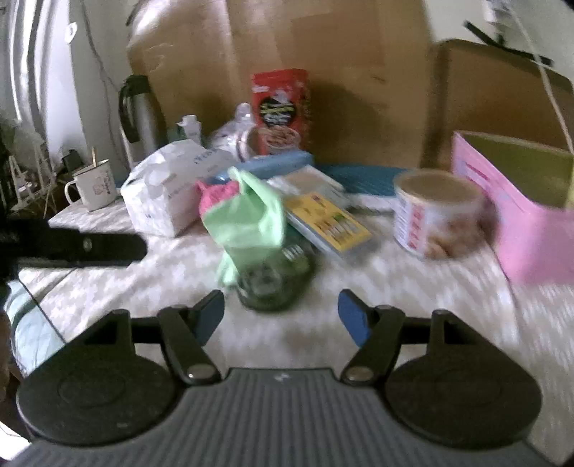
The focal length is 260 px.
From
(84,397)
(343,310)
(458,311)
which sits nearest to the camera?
(84,397)

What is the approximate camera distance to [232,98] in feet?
1.88

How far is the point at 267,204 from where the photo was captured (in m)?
0.24

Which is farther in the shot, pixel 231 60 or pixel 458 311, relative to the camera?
pixel 231 60

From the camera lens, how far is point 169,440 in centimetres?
3.4

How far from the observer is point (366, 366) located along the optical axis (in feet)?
0.20

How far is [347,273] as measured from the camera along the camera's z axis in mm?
204

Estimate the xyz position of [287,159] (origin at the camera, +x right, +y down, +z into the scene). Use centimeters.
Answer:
(0.8, -10.0, 36.1)

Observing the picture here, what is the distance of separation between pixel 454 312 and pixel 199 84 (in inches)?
27.13

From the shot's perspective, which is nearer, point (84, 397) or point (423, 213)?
point (84, 397)

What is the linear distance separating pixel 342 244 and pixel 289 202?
71 mm

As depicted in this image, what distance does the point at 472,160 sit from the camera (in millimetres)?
262

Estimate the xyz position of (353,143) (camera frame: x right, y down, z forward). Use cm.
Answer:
(14.9, -18.2, 51.8)

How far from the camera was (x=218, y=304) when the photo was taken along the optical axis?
0.12 meters

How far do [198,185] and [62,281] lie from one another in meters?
0.22

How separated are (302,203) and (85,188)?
0.45 meters

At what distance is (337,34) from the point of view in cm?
41.2
